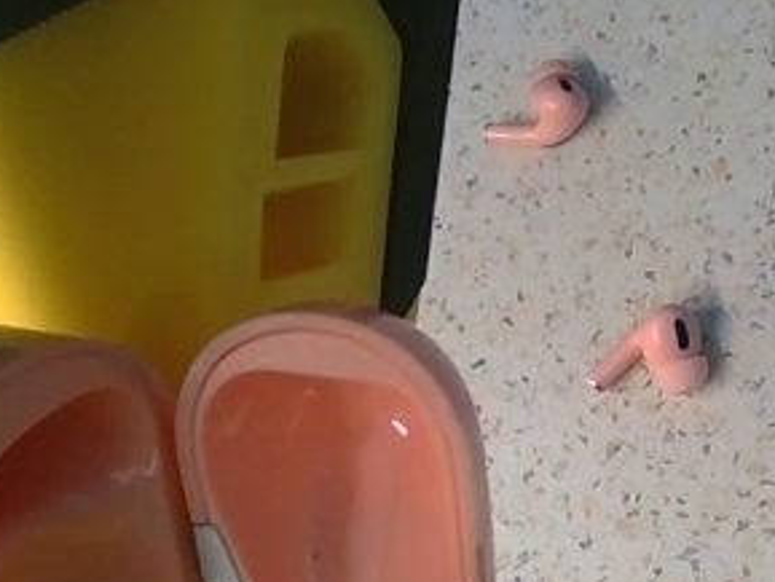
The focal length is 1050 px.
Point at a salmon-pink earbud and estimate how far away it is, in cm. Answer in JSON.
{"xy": [561, 100], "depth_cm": 28.3}
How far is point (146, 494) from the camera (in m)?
0.08
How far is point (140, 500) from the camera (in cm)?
8.0
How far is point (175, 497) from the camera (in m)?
0.08
